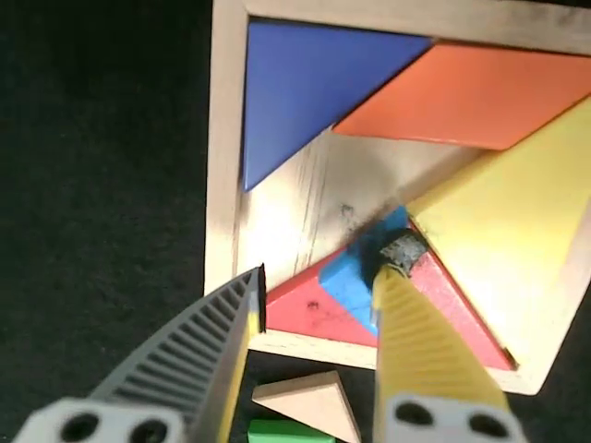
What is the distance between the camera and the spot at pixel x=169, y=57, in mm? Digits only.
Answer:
120
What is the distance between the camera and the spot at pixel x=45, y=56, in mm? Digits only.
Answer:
124
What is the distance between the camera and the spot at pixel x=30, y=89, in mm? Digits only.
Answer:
128
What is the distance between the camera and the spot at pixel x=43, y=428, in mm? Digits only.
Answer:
68
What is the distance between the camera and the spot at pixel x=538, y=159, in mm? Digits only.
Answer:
115
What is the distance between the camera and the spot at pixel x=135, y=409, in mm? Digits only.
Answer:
73
